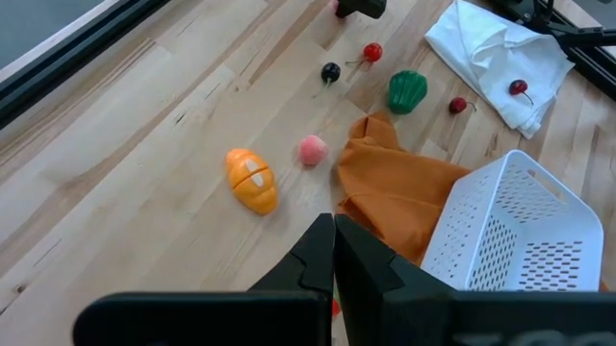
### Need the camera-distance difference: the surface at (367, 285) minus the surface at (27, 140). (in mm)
About -215 millimetres

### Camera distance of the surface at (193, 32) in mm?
About 365 millimetres

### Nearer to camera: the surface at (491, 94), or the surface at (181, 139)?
The surface at (181, 139)

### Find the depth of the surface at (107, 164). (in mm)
About 296 millimetres

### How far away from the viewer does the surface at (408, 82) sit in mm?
About 393 millimetres

